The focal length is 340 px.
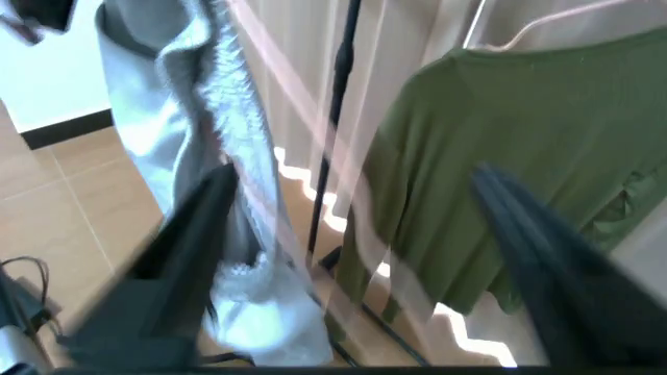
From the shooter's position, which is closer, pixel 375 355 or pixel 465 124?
pixel 465 124

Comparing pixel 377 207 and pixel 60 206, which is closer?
pixel 377 207

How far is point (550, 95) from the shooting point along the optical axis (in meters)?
0.374

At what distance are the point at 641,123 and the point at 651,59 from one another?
3.02 inches

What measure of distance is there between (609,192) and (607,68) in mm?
197

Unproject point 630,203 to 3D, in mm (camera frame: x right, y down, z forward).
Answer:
(413, 21, 467)

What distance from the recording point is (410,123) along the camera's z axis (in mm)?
399

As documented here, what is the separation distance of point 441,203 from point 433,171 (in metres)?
0.061

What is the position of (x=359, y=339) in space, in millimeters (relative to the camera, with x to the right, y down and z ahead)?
(82, 445, 1004)

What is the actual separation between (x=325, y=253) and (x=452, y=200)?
0.742 meters

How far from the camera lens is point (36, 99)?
1.451 m

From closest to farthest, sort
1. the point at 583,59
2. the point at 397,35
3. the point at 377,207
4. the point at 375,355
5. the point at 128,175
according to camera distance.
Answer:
the point at 583,59 < the point at 377,207 < the point at 397,35 < the point at 375,355 < the point at 128,175

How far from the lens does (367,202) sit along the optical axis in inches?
19.77

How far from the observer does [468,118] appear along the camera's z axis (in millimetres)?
394

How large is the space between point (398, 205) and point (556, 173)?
0.207 metres

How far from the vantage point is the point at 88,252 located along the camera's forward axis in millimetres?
1186

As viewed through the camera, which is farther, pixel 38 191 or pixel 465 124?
pixel 38 191

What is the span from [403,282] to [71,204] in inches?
52.16

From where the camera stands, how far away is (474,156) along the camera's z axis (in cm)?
42.6

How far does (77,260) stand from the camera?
1163 millimetres

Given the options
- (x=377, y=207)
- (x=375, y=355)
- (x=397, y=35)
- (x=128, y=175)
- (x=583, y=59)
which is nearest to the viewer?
(x=583, y=59)

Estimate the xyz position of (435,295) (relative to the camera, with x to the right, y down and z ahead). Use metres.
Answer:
(0.199, 0.205, 0.652)

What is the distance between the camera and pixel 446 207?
486mm
